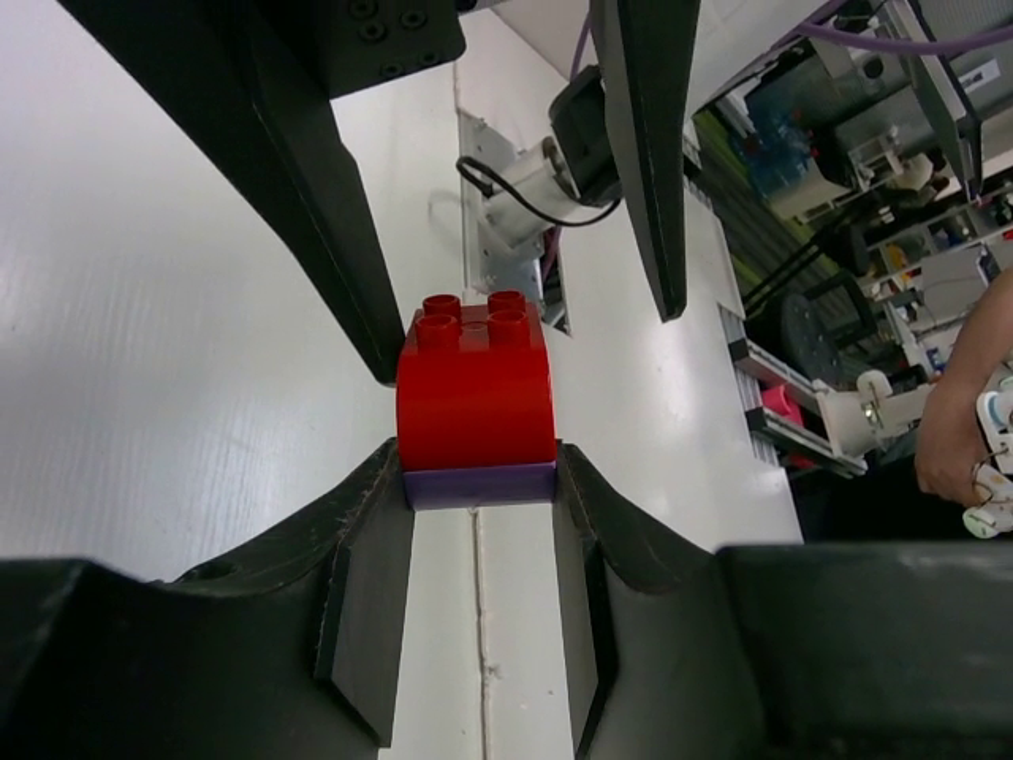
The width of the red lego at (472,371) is 3.2 centimeters.
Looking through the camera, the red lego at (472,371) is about 12.9 centimeters away.
